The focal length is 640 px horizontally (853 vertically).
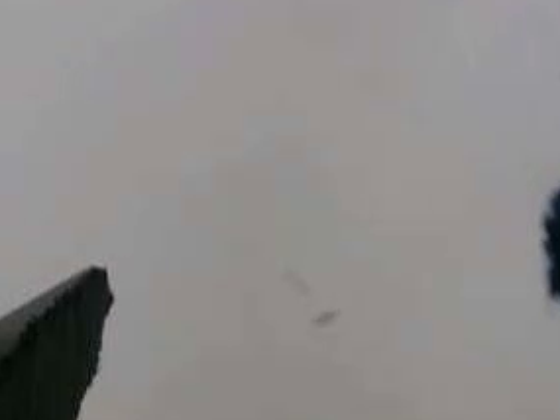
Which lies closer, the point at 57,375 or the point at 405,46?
the point at 57,375

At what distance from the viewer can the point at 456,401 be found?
33.7 centimetres

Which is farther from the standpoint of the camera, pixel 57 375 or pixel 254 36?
pixel 254 36

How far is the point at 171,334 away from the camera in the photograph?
0.323 m

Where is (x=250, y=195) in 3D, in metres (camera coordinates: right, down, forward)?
(-0.014, -0.005, 0.319)

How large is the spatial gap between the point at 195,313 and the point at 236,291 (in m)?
0.022

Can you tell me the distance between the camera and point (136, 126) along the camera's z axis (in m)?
0.312

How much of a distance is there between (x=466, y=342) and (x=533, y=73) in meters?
0.109

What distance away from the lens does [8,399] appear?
9.1 centimetres

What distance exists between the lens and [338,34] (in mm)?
315

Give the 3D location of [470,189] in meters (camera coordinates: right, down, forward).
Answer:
(0.099, -0.008, 0.327)

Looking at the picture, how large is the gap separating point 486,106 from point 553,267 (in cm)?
7.5

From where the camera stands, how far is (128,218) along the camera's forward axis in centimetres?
31.7

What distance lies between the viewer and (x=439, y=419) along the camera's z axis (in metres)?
0.337

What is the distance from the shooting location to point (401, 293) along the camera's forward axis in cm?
32.9

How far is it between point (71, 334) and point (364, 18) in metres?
0.234

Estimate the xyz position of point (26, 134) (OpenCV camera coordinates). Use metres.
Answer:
(-0.119, -0.026, 0.309)

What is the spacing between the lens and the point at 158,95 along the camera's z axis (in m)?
0.312

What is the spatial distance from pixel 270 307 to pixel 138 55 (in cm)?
11.2

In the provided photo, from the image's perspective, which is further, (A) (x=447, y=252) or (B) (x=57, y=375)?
(A) (x=447, y=252)

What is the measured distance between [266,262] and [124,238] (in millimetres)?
70
